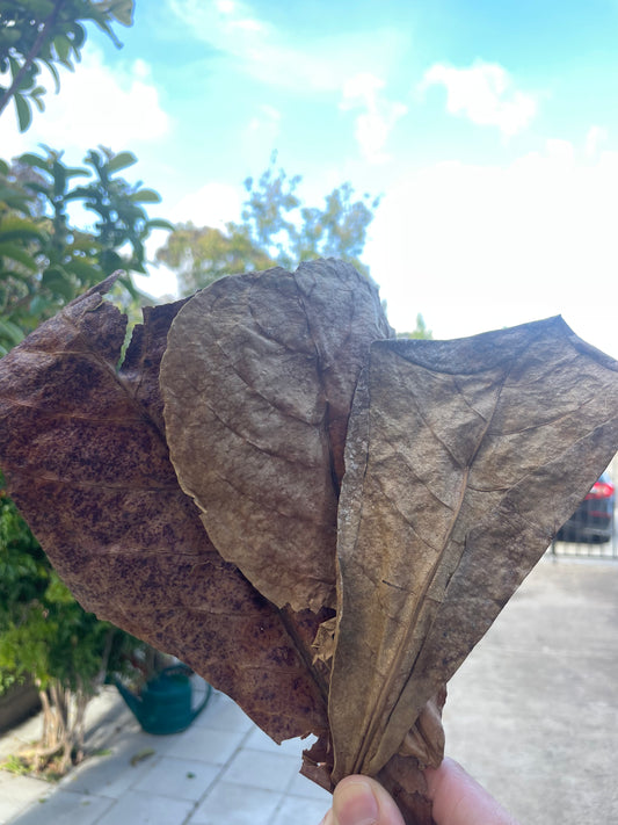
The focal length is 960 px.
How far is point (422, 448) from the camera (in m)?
1.561
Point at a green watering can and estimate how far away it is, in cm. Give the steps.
Location: (165, 701)
Edge pixels: (129, 708), (210, 693)
Size in the image = sqrt((210 - 129)**2 + (708 - 693)**2) = 82 px
Actual size ~ 27.0 cm
Depth = focal length * actual size / size in the image = 960 * 27.0 / 82 = 316.1 cm
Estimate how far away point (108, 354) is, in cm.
160.1
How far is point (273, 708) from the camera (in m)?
1.625
